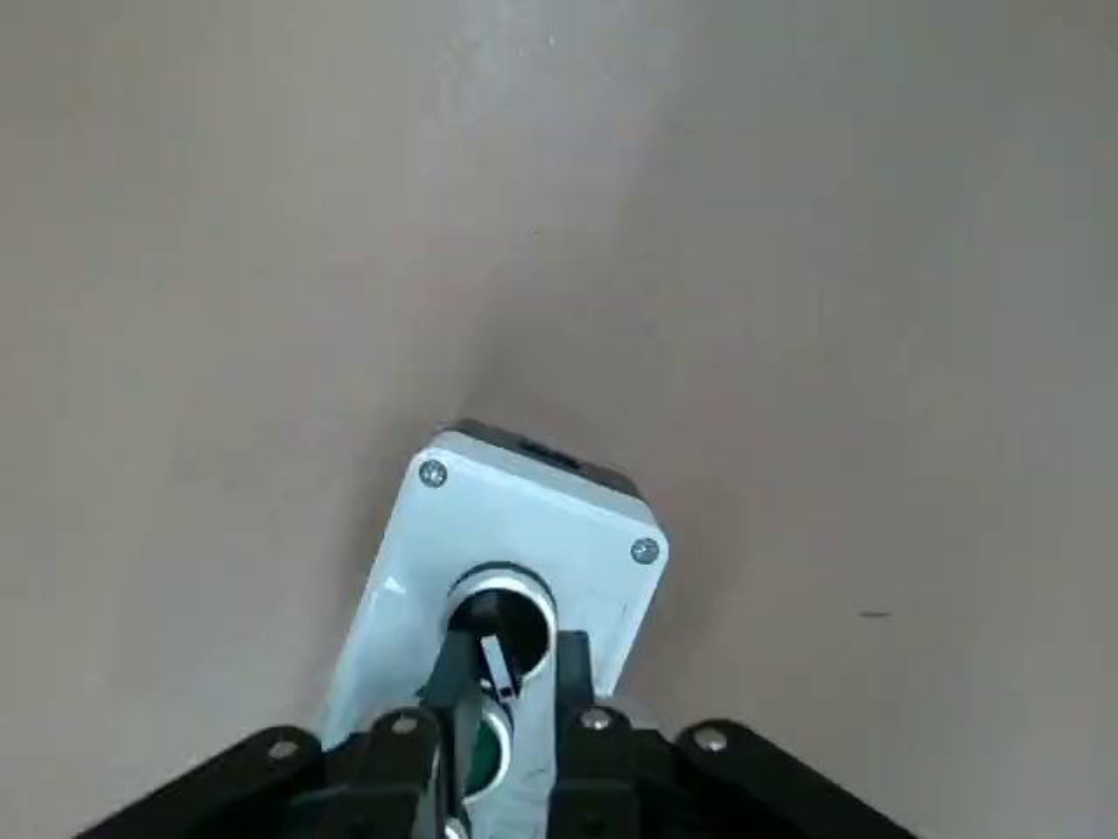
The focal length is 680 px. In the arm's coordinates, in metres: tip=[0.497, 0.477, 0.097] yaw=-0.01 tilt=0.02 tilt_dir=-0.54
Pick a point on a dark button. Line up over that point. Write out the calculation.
Dark button: at (500, 593)
Where the gripper would land: (525, 646)
Error right in the picture ≈ -0.006 m
Error up in the picture ≈ 0.013 m
Picture right, in the arm's axes = (cos(yaw), sin(yaw)) = (cos(-0.01), sin(-0.01)) = (1.000, -0.010)
Picture up, in the arm's axes = (-sin(yaw), cos(yaw)) = (0.010, 1.000)
Move = error right · picture right + error up · picture up = -0.006 · (1.000, -0.010) + 0.013 · (0.010, 1.000) = (-0.006, 0.013) m
Target = tip + move = (0.497, 0.477) + (-0.006, 0.013) = (0.491, 0.490) m
Distance to move = √((-0.006)² + 0.013²) = 0.014 m
Lined up before the move (within 0.02 m)? 0.014 < 0.02, so yes
